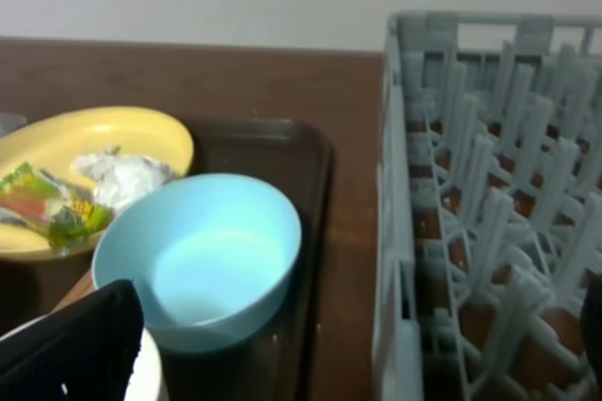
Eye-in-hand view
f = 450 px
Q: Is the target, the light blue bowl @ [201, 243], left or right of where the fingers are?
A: left
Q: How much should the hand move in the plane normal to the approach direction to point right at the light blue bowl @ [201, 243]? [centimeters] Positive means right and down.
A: (-11, 11)
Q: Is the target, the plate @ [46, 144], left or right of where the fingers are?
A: left
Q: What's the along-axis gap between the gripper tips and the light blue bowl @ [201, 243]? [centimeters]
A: 18
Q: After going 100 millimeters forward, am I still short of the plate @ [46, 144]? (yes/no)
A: Yes.
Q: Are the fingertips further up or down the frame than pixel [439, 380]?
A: Up.
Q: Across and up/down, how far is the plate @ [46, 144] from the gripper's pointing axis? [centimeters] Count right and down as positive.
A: (-28, 9)
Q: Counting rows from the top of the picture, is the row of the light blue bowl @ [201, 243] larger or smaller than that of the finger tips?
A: Smaller.
